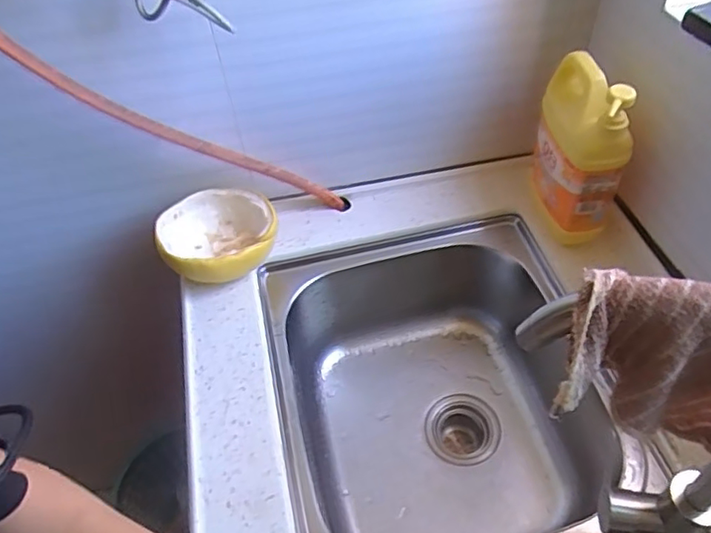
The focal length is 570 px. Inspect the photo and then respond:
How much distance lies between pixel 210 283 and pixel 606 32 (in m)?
0.58

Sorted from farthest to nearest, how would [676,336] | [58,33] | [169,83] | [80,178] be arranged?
[80,178]
[169,83]
[58,33]
[676,336]

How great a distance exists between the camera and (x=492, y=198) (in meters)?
0.80

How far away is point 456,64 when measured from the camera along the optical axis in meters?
0.73

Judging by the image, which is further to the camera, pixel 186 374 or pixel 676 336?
pixel 186 374

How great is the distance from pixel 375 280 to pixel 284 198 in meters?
0.18

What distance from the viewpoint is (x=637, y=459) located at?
1.945 ft

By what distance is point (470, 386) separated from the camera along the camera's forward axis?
0.84m

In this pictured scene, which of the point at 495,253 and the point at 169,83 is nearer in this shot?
the point at 169,83

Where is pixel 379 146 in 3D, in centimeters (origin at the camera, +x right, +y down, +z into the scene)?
(3.5, -16.9, 80.3)

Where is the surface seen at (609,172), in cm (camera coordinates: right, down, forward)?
(29.3, -10.8, 63.8)

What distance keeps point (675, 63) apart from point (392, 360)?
559 mm

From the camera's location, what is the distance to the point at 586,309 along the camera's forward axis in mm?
308

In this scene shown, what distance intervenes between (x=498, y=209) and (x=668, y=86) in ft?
0.86

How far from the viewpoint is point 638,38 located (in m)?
0.65

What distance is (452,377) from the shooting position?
86.8 centimetres

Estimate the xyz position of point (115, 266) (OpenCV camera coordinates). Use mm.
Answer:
(-356, -1, 873)

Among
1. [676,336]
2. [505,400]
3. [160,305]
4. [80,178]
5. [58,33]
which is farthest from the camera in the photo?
[160,305]

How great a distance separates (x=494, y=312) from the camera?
847mm

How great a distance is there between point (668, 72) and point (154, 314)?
83.7cm

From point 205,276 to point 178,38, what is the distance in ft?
0.90

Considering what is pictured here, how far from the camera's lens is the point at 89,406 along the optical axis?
1055 mm

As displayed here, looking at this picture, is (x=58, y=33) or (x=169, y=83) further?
(x=169, y=83)
